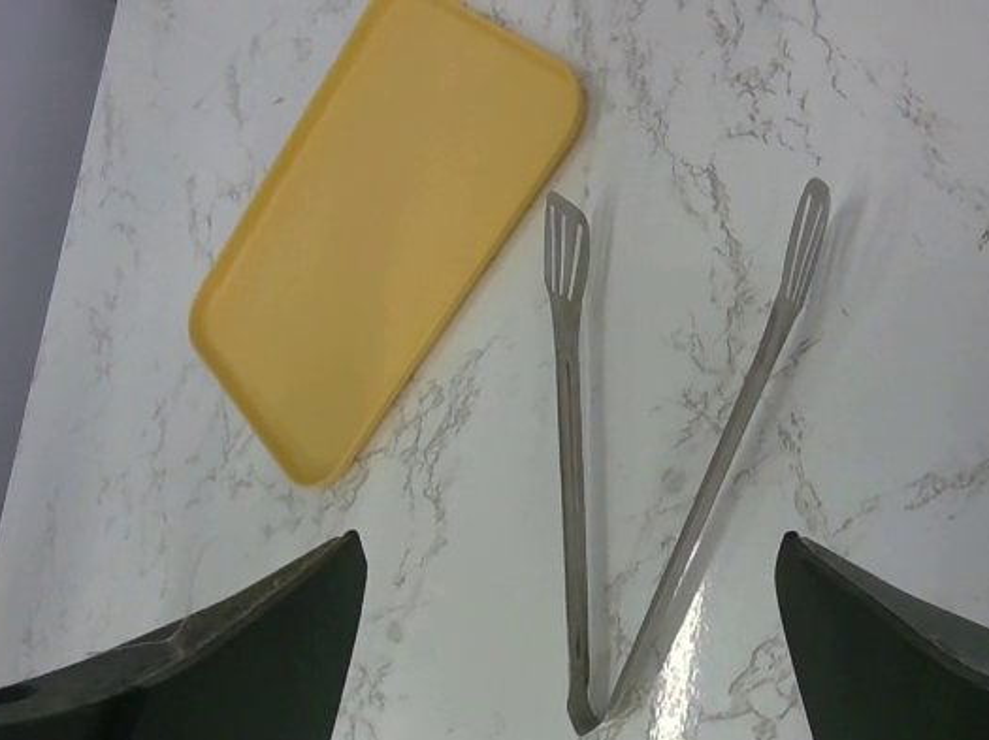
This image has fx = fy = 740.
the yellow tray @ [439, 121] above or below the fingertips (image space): above
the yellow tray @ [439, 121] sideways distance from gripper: left by 8.4 centimetres
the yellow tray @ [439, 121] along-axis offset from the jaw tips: 39.0 centimetres
